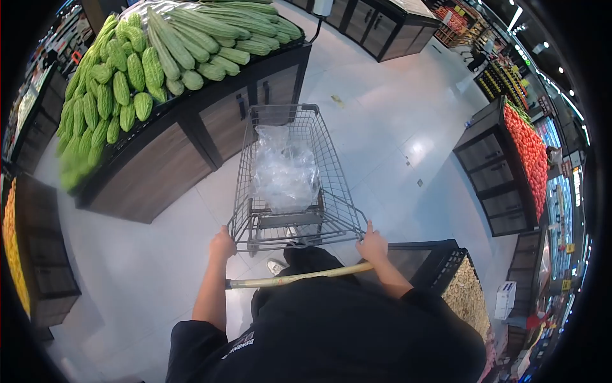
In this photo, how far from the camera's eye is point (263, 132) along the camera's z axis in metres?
1.02

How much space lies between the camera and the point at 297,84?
3.655 feet

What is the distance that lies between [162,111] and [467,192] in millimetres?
2748

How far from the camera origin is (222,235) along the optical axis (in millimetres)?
546

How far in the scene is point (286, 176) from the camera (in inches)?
37.61

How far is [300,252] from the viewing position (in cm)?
81.2

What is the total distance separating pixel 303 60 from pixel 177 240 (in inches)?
62.78

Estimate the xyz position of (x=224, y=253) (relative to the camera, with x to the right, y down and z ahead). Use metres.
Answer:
(-0.212, 0.178, 0.506)

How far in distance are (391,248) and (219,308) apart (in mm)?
1063

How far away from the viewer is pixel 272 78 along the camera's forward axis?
93.6cm

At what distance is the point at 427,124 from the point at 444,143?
299mm

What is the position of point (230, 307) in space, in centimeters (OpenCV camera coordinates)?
(-51.9, 87.7, 121.2)

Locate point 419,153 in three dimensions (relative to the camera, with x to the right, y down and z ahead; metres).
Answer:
(1.206, -0.368, 1.681)

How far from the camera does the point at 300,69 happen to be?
1000 millimetres

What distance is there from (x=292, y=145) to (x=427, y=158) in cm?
148.3

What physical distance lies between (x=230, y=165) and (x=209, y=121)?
0.53m

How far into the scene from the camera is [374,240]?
560mm

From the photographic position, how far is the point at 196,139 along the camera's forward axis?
3.075 ft
